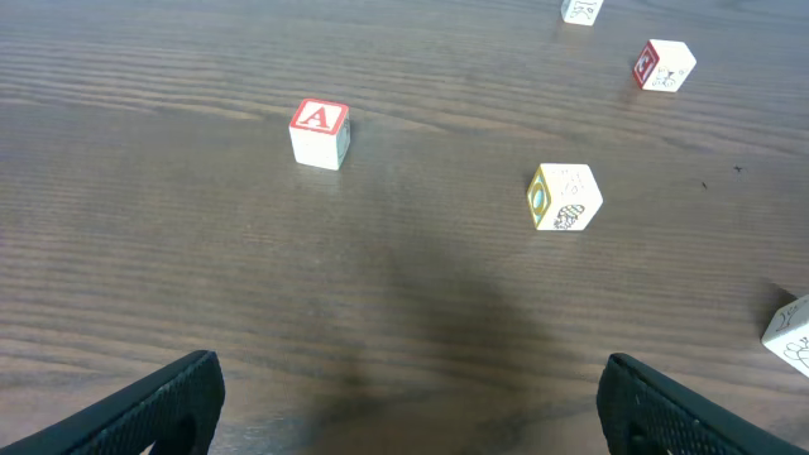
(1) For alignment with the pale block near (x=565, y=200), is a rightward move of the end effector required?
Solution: Yes.
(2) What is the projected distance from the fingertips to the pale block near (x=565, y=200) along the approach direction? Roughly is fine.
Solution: 0.14 m.
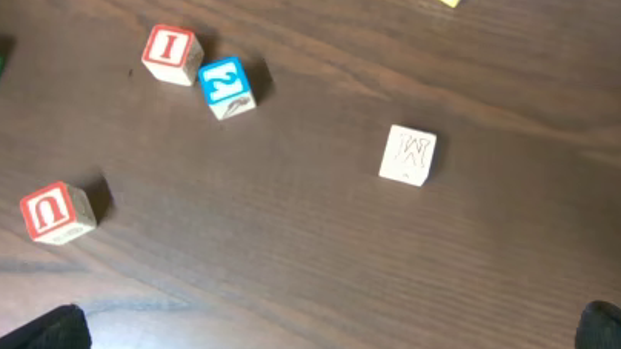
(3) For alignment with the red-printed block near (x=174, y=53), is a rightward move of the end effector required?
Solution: No.
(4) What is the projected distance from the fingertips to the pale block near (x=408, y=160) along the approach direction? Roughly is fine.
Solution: 0.22 m.
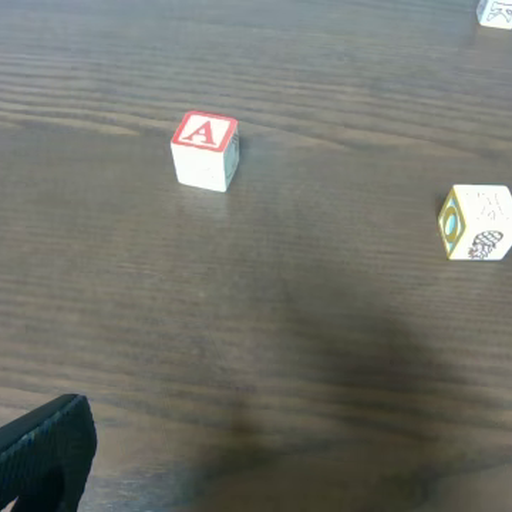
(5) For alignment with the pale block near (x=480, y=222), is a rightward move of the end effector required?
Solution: Yes.
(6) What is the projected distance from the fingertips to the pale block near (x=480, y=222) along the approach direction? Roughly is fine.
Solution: 0.14 m.
